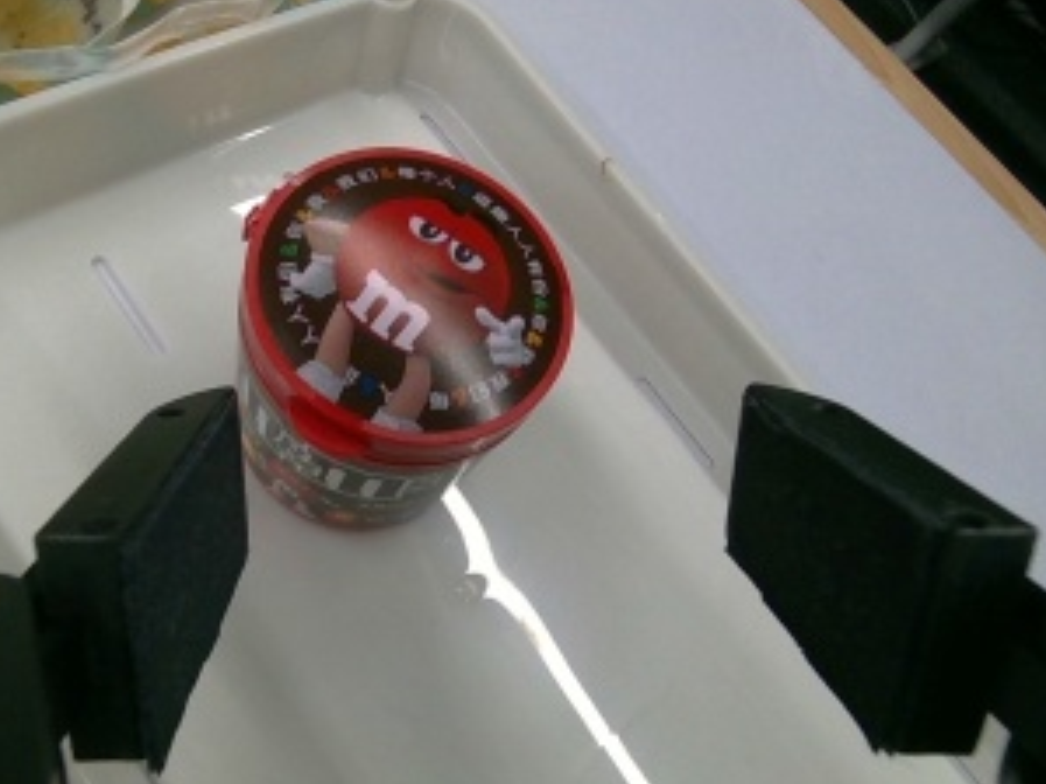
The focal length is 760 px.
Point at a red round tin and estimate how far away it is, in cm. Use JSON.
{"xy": [404, 309], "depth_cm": 13.9}
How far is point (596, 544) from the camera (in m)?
0.22
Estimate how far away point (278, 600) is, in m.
0.19
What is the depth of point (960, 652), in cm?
6.9
